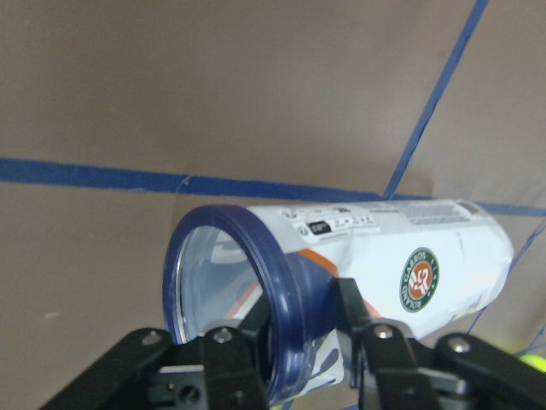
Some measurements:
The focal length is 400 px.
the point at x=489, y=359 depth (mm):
98
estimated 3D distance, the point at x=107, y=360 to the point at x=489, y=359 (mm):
95
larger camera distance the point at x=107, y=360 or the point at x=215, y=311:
point at x=215, y=311
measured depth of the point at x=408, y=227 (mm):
187
